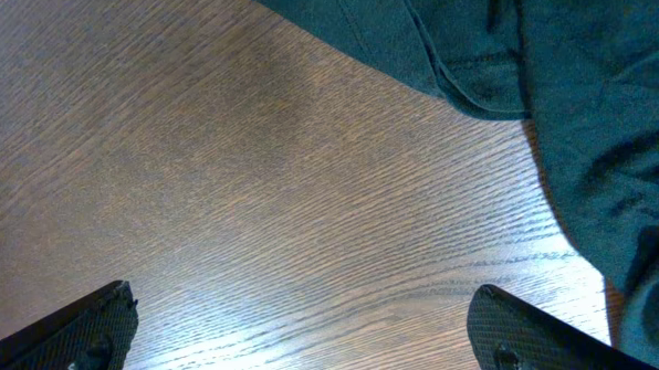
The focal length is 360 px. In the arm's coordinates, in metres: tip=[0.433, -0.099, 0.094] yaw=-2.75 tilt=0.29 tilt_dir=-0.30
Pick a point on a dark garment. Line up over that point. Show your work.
Dark garment: pixel (530, 44)
Spot straight below the gripper: (346, 191)
Error right in the image ≈ 0.075 m
Error up in the image ≈ 0.072 m
Image right, in the arm's axes = (cos(yaw), sin(yaw)) = (cos(-2.75), sin(-2.75)) = (-0.924, -0.382)
Image up, in the arm's axes = (-sin(yaw), cos(yaw)) = (0.382, -0.924)
Move = error right * image right + error up * image up = 0.075 * (-0.924, -0.382) + 0.072 * (0.382, -0.924) = (-0.042, -0.095) m
Goal = tip + move = (0.433, -0.099) + (-0.042, -0.095) = (0.391, -0.194) m
Distance to move = sqrt((-0.042)^2 + (-0.095)^2) = 0.104 m
Lined up before the move (within 0.02 m)? 0.104 >= 0.02, so no
